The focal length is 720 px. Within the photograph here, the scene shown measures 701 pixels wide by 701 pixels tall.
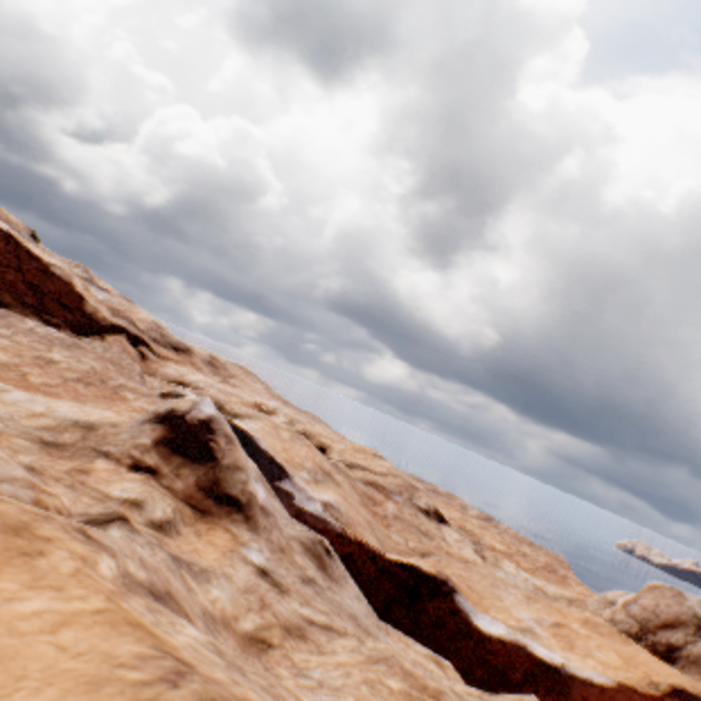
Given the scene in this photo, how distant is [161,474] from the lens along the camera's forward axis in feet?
72.2

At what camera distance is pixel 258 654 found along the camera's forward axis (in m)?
16.1

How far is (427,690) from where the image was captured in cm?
1701

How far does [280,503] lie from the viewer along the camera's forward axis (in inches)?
1114

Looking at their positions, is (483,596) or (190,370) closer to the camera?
(483,596)

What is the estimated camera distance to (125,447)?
2239cm

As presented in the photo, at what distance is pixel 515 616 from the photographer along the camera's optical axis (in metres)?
33.0

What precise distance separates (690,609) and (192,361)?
4019 cm

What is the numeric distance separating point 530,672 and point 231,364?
4256cm

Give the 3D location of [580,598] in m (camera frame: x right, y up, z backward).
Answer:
(17.16, -18.36, -55.07)

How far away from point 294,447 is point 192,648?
25.8m

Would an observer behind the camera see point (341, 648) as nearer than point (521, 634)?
Yes

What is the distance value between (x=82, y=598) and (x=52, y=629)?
95 cm

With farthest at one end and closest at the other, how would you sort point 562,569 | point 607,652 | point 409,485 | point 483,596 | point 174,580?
point 562,569 > point 409,485 > point 483,596 > point 607,652 > point 174,580

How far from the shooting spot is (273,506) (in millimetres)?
26388

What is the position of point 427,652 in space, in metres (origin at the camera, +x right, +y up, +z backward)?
(2.52, -9.85, -24.41)

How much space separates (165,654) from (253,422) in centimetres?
2794

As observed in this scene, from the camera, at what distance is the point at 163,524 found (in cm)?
1959

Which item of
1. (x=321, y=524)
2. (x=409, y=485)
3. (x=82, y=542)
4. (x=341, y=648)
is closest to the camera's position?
(x=82, y=542)

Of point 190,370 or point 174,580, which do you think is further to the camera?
point 190,370

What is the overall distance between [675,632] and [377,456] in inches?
867

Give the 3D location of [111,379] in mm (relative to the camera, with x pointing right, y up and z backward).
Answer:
(-10202, -1188, -31050)

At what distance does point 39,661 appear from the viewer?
737 centimetres
